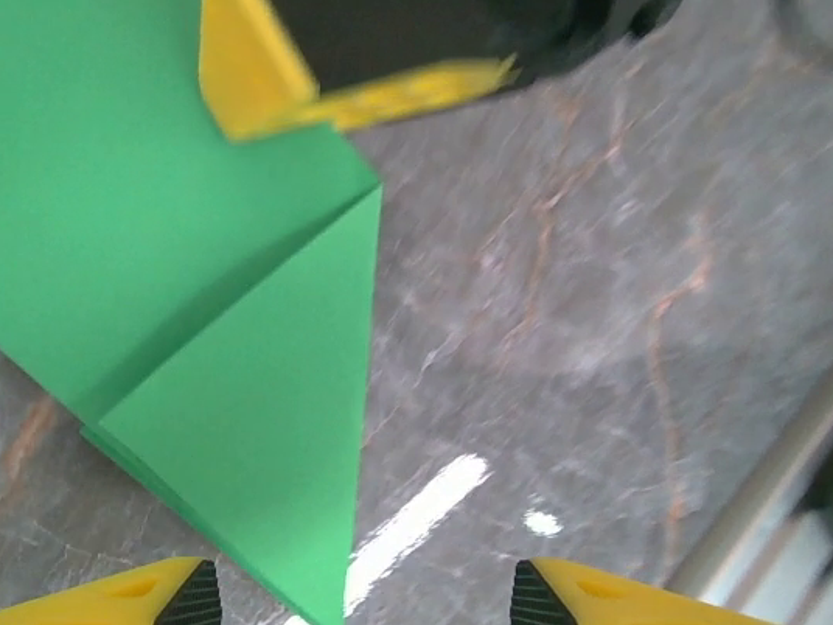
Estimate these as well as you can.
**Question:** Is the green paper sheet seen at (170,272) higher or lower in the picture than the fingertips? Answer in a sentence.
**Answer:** The green paper sheet seen at (170,272) is higher in the picture.

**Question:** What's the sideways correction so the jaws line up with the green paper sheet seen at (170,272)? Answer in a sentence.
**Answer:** Laterally, the green paper sheet seen at (170,272) lies away from the gripper tips by 4.8 centimeters to the left.

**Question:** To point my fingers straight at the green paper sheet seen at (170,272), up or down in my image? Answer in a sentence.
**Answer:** Pointing the TCP at the green paper sheet seen at (170,272) means moving it in the image up.

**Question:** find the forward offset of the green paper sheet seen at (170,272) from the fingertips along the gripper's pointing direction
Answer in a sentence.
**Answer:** Moving straight along its axis, the tool tip reaches the level of the green paper sheet seen at (170,272) after 7.2 centimeters.

